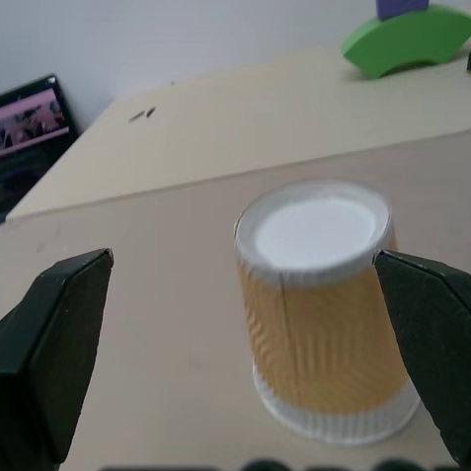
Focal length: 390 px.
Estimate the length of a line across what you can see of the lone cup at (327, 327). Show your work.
True span ≈ 10.3 cm
Edge pixels: (306, 181), (344, 441)
Apparent span = √((344 − 306)² + (441 − 181)²) = 263 px
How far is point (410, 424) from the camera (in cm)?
14.8
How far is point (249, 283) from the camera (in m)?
0.129
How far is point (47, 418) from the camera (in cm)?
6.4
